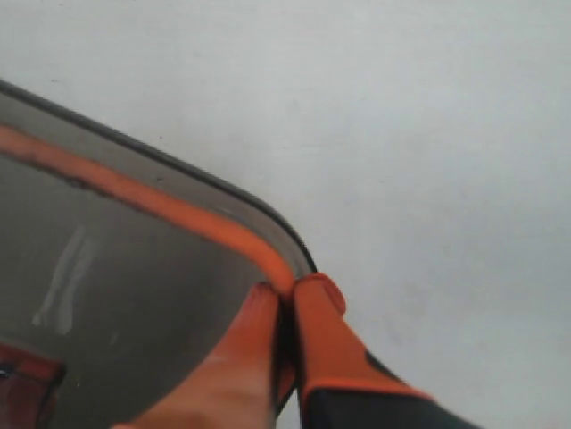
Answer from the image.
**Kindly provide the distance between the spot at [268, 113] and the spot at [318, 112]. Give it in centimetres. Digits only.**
2.6

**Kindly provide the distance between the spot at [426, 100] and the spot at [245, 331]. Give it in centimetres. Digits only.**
18.5

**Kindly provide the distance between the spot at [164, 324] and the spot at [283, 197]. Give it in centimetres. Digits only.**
8.5

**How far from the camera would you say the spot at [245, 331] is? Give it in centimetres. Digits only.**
8.9

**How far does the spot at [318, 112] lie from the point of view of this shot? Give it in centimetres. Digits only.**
22.8

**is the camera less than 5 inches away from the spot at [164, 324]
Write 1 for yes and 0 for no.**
0

